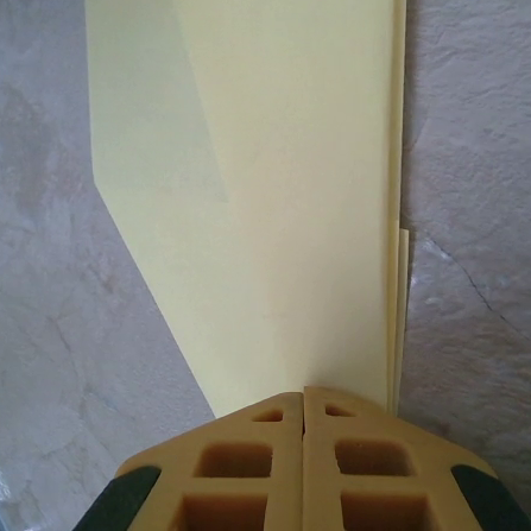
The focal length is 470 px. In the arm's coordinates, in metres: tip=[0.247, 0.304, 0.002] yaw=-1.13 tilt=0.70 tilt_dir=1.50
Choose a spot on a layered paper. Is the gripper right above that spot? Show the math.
Layered paper: at (284, 198)
Going straight down, the gripper lands at: (311, 409)
Gap right in the image ≈ -0.005 m
Gap up in the image ≈ 0.042 m
Image right, in the arm's axes = (cos(yaw), sin(yaw)) = (cos(-1.13), sin(-1.13)) = (0.427, -0.904)
Image up, in the arm's axes = (-sin(yaw), cos(yaw)) = (0.904, 0.427)
Move = gap right * image right + gap up * image up = -0.005 * (0.427, -0.904) + 0.042 * (0.904, 0.427) = (0.036, 0.022) m
New position = tip + move = (0.247, 0.304) + (0.036, 0.022) = (0.283, 0.326) m
Distance to move = sqrt(0.036^2 + 0.022^2) = 0.042 m
Lined up (within 0.02 m)? 0.042 >= 0.02, so no
